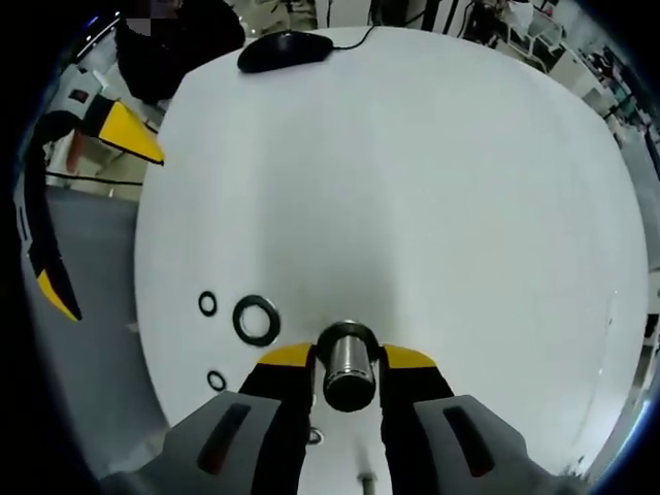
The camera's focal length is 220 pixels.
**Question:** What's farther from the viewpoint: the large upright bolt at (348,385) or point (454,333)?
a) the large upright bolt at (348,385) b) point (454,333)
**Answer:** b) point (454,333)

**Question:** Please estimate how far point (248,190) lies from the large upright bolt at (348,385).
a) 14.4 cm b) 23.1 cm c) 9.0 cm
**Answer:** a) 14.4 cm

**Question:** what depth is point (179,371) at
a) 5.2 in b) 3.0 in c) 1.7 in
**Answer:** a) 5.2 in

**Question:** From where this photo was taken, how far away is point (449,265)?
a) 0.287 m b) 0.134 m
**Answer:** b) 0.134 m

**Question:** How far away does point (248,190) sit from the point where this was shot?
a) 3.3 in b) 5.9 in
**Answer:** b) 5.9 in

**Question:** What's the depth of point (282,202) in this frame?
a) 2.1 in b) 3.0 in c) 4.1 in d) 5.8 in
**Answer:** d) 5.8 in

